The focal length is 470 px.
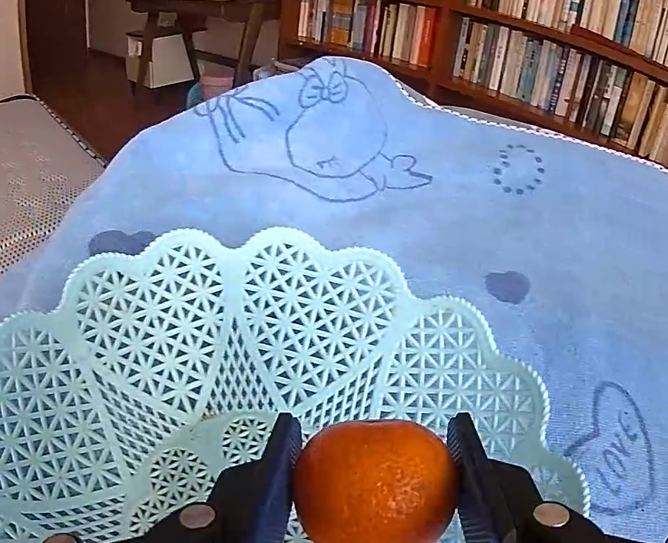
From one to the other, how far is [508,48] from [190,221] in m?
1.359

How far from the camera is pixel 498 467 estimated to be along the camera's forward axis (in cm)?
8.8

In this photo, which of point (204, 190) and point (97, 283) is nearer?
point (97, 283)

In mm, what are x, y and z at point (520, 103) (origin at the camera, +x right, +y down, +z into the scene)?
(555, -523, 1299)

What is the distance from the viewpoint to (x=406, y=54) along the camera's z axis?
1.553 meters

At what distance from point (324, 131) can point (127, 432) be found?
254mm

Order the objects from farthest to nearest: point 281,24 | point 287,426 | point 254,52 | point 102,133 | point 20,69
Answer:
1. point 20,69
2. point 102,133
3. point 254,52
4. point 281,24
5. point 287,426

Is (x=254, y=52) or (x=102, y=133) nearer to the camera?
(x=254, y=52)

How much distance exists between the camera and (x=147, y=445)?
0.177 meters

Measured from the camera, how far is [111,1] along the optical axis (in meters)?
3.734

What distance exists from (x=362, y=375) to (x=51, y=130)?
1.748 metres

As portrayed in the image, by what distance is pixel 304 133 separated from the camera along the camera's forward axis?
0.338 meters

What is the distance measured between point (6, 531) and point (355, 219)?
278 mm

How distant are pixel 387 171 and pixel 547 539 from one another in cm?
35.6

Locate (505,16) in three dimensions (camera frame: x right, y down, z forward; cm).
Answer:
(49.6, -78.1, 121.1)

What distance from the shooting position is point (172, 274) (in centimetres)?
19.2

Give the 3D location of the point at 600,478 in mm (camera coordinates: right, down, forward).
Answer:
(126, 97, 182)

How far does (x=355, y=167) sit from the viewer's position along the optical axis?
0.371 metres

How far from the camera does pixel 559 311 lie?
27.0 centimetres

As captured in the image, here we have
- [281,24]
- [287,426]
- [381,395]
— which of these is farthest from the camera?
[281,24]

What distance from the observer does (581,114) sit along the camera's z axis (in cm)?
118.6

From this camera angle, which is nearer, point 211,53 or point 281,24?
point 281,24

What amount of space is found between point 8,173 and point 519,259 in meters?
1.455
